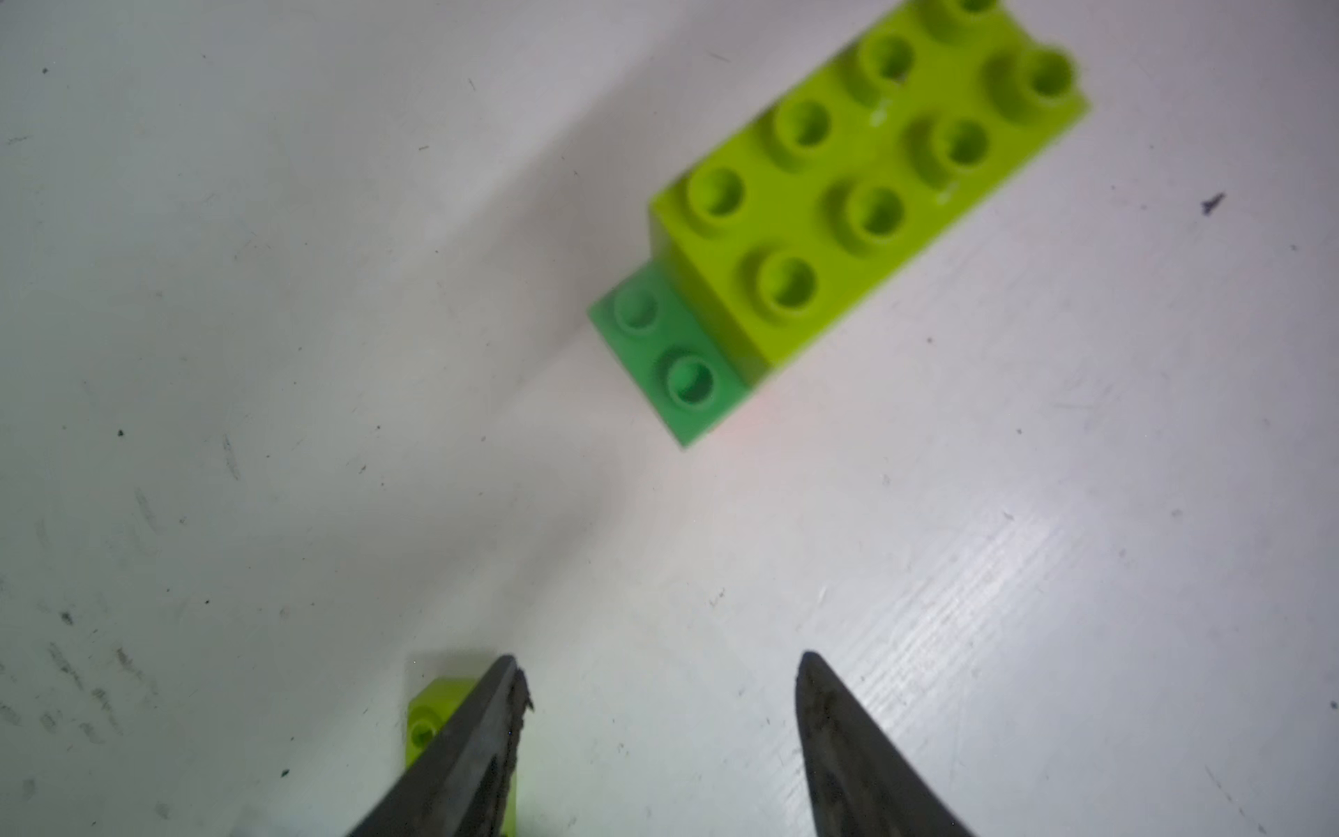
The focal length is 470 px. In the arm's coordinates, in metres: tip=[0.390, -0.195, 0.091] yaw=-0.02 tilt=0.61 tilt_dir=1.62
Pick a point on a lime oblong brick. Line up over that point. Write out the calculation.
Lime oblong brick: at (792, 219)
Where the gripper would land: (674, 588)
Offset right in the image ≈ 0.022 m
Offset up in the image ≈ 0.072 m
Image right, in the arm's axes = (cos(yaw), sin(yaw)) = (cos(-0.02), sin(-0.02)) = (1.000, -0.020)
Image up, in the arm's axes = (-sin(yaw), cos(yaw)) = (0.020, 1.000)
Move = offset right · image right + offset up · image up = 0.022 · (1.000, -0.020) + 0.072 · (0.020, 1.000) = (0.023, 0.072) m
Goal = tip + move = (0.390, -0.195) + (0.023, 0.072) = (0.413, -0.123) m
Length of the move = √(0.023² + 0.072²) = 0.076 m
Lined up before moving (within 0.02 m)? 0.076 ≥ 0.02, so no
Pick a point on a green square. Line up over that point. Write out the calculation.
Green square: at (671, 358)
Where the gripper would land: (674, 588)
Offset right in the image ≈ 0.003 m
Offset up in the image ≈ 0.057 m
Image right, in the arm's axes = (cos(yaw), sin(yaw)) = (cos(-0.02), sin(-0.02)) = (1.000, -0.020)
Image up, in the arm's axes = (-sin(yaw), cos(yaw)) = (0.020, 1.000)
Move = offset right · image right + offset up · image up = 0.003 · (1.000, -0.020) + 0.057 · (0.020, 1.000) = (0.004, 0.057) m
Goal = tip + move = (0.390, -0.195) + (0.004, 0.057) = (0.394, -0.138) m
Length of the move = √(0.004² + 0.057²) = 0.057 m
Lined up before moving (within 0.02 m)? 0.057 ≥ 0.02, so no
